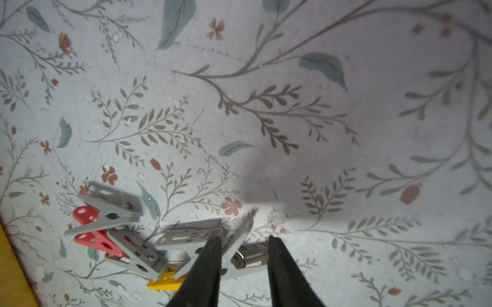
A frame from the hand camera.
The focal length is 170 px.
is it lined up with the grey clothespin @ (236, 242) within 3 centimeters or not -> Yes
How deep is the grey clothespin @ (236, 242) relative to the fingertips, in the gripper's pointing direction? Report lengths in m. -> 0.014
